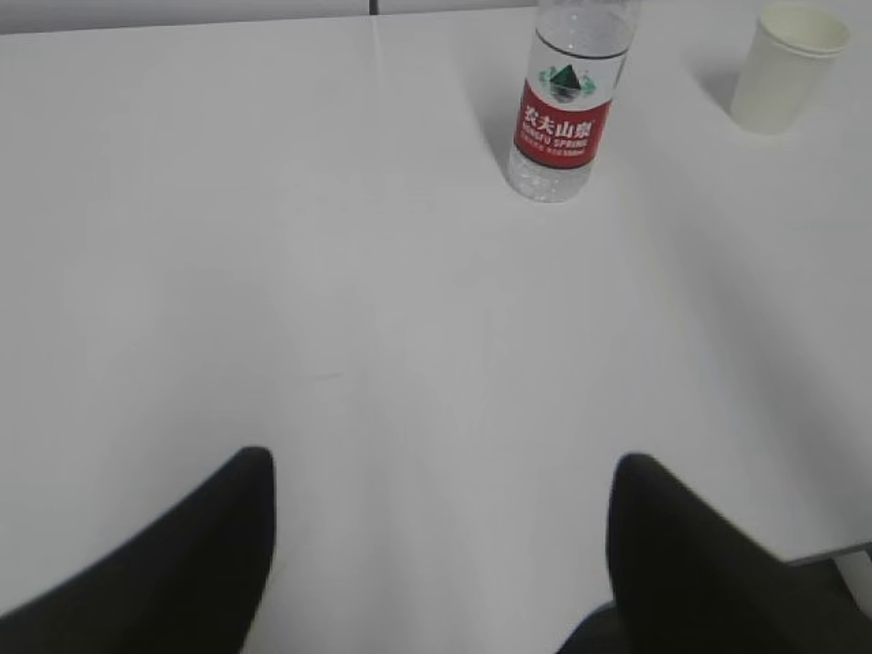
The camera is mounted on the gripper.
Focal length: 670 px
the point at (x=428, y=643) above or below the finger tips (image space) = below
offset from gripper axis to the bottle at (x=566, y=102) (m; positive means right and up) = [0.08, 0.04]
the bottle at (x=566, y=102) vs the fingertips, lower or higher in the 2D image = higher
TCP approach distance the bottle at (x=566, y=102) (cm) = 33
